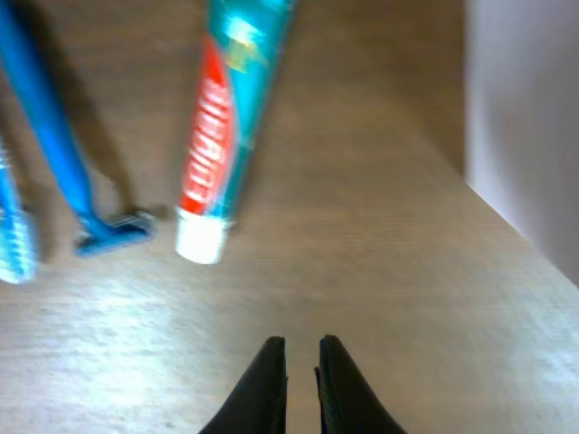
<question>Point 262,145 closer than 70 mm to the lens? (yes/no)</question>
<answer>no</answer>
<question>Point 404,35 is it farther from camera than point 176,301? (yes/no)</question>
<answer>no</answer>
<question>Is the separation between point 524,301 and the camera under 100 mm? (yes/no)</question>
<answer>no</answer>
